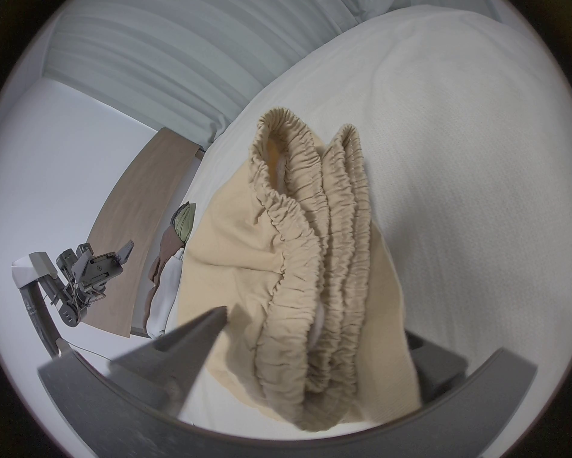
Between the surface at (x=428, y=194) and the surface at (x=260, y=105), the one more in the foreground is the surface at (x=428, y=194).
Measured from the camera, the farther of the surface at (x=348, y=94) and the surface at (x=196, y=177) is the surface at (x=196, y=177).
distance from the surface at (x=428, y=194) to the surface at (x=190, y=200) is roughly 83.8 cm
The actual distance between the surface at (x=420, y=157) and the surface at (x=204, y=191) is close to 59.1 cm.
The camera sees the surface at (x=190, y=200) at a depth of 68.9 cm.
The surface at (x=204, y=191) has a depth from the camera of 51.8 cm.
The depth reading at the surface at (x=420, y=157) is 7.5 cm.
